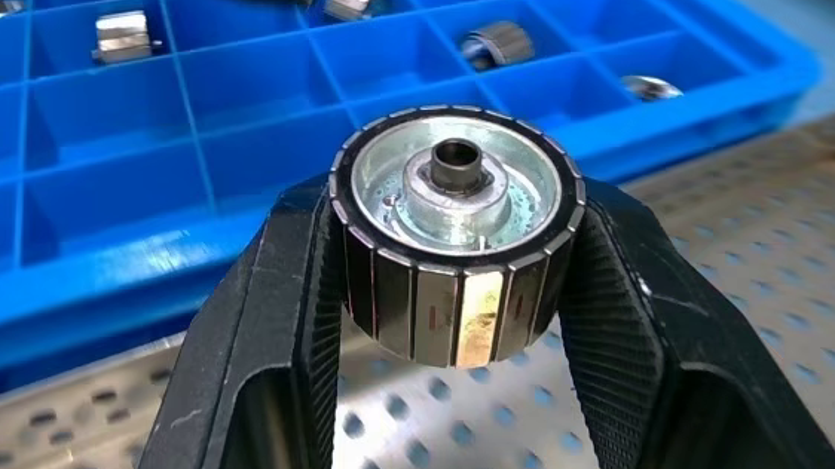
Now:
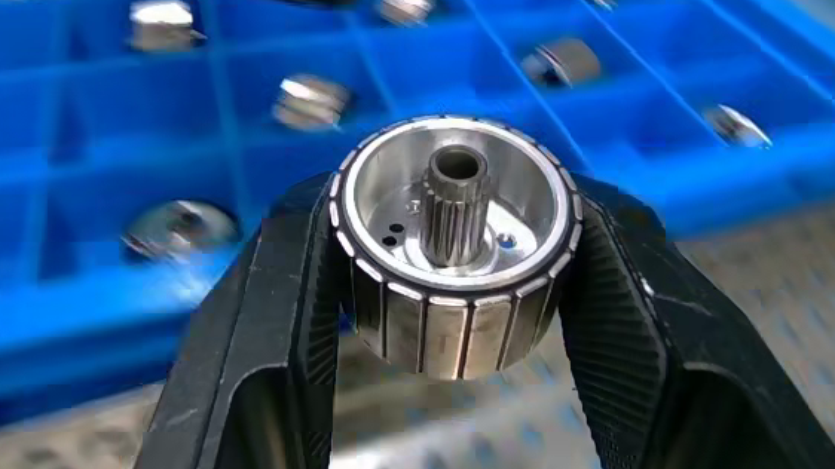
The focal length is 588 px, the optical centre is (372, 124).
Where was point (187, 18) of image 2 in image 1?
[144, 27]
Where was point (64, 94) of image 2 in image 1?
[35, 103]
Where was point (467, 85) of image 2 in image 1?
[411, 72]
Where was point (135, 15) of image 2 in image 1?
[98, 27]
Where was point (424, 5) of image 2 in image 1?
[368, 0]
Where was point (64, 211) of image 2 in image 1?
[44, 209]
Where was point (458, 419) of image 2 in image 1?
[416, 366]
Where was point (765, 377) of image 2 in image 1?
on the gripper
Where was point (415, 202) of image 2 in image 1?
moved
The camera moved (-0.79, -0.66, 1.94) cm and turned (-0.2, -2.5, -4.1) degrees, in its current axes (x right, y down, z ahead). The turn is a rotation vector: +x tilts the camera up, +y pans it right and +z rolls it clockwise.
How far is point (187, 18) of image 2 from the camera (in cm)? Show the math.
Same point in image 1: (144, 27)
Lens distortion: small
With the camera's turn undone = (144, 27) rotated by (0.2, 2.5, 4.1) degrees = (180, 11)
Disparity in x = 180 - 187 = -7 px, too small to triangulate
Depth by eye ≈ 23.4 cm
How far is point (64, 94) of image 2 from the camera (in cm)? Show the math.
Same point in image 1: (35, 103)
Lens distortion: small
With the camera's turn undone = (35, 103) rotated by (0.2, 2.5, 4.1) degrees = (71, 79)
Disparity in y = 79 - 94 = -15 px
Pixels from centre = 79 - 124 = -45 px
Depth = (focal length * move down - pixels from centre * move ahead) / disparity = (588 * (-0.66) - (-45) * 1.94) / (-15) = (-388.08 - (-87.3)) / (-15) = -300.78 / (-15) = 20.1 cm
